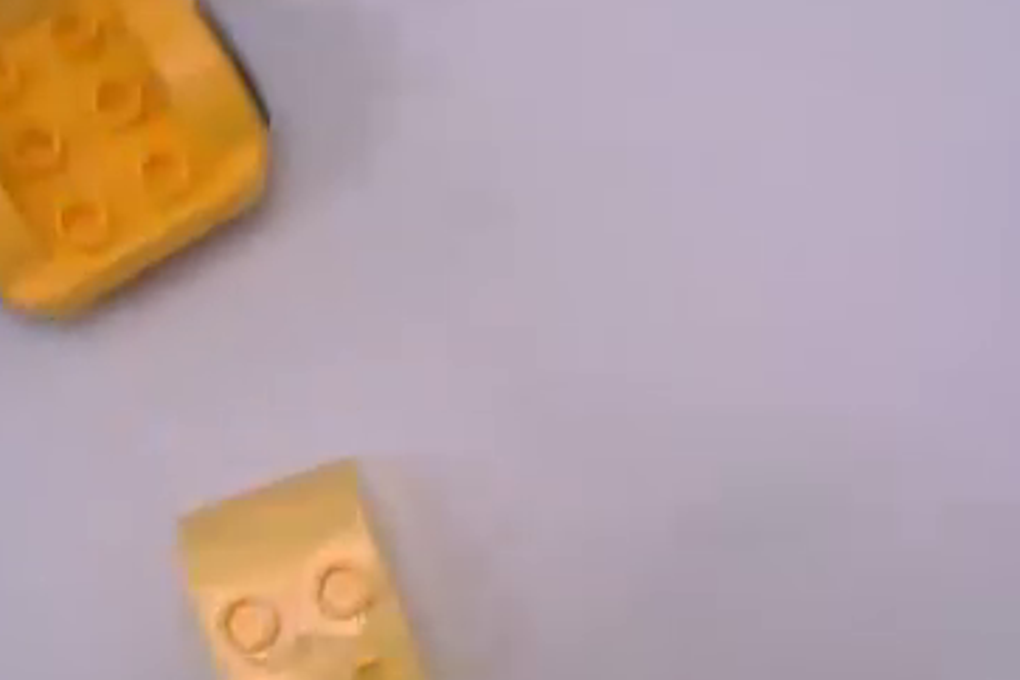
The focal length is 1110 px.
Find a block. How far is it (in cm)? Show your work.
Position in the image: (310, 616)
Opposite edges: (212, 648), (396, 587)
Size in pixels = sqrt((396 - 212)^2 + (648 - 587)^2) = 194 px
True size: about 3.0 cm
Depth = focal length * true size / size in pixels = 1110 * 3.0 / 194 = 17.2 cm
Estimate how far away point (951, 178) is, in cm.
20.8
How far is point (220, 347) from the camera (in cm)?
20.3
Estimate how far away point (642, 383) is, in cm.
20.2
